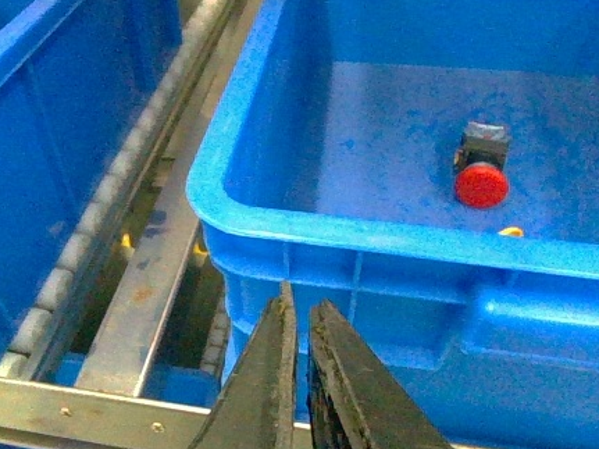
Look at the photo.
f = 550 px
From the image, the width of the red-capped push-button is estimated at 39 mm.
